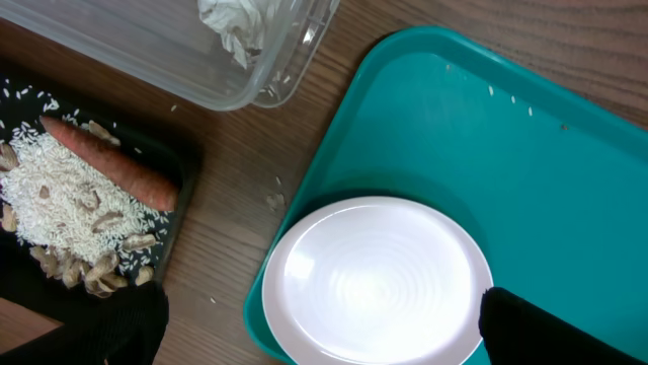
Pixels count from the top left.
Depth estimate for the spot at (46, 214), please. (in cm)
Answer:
29.1 cm
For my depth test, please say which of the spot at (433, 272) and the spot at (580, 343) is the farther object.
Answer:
the spot at (433, 272)
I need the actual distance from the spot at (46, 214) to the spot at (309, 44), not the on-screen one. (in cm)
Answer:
27.5 cm
